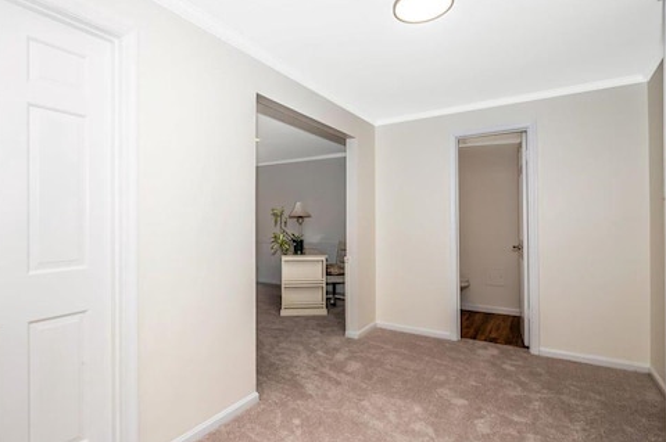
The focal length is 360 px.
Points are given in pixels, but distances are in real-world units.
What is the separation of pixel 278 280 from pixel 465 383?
4761mm

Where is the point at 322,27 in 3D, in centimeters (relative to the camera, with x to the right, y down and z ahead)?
(-7, -118, 217)

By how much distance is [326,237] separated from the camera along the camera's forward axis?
6580mm

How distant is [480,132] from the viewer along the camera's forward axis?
3.69m

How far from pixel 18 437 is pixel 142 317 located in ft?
1.95

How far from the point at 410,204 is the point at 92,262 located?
3.17m

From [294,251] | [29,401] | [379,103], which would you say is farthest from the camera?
[294,251]

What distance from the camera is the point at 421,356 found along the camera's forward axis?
3308mm

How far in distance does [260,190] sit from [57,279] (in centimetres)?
603

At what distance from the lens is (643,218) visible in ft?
10.2

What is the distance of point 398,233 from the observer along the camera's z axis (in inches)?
161

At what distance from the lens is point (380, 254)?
421 centimetres

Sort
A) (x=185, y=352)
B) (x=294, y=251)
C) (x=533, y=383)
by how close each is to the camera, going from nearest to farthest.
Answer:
(x=185, y=352) < (x=533, y=383) < (x=294, y=251)

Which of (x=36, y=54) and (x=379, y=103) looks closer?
(x=36, y=54)

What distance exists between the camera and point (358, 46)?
2.44 m

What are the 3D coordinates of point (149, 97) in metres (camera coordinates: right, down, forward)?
(-0.90, -0.60, 1.67)

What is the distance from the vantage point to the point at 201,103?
1961 millimetres

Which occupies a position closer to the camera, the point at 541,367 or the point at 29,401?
the point at 29,401

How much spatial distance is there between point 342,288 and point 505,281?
99.2 inches

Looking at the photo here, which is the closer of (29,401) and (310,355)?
(29,401)

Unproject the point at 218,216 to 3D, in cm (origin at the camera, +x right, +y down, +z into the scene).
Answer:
(-69, -2, 209)

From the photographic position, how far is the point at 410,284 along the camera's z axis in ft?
13.3

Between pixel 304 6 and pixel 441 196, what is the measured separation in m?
2.48
